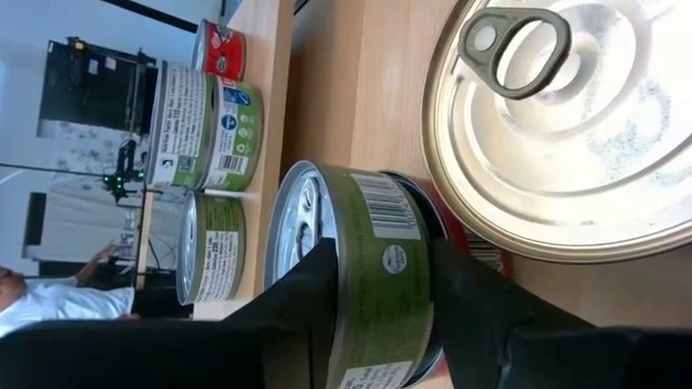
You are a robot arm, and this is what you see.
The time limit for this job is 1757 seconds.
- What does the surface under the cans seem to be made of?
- It seems to be made of light-coloured wood.
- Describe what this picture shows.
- A dark gripper is around a can with a green label on a wooden surface, with more cans nearby and a person in a white top in the background.
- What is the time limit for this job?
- The time limit is 1757 seconds.
- Could you tell me how far apart the point at 105,145 and the point at 184,218 really are? No need to be exact. Tell me briefly.
- approx 12 feet
- Straight-line distance, the point at 158,278 to the green-labelled tuna can @ 373,270? No need to be exact. Answer in a sentence.
- The distance is about 10 feet.
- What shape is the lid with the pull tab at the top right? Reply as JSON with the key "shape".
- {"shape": "round"}
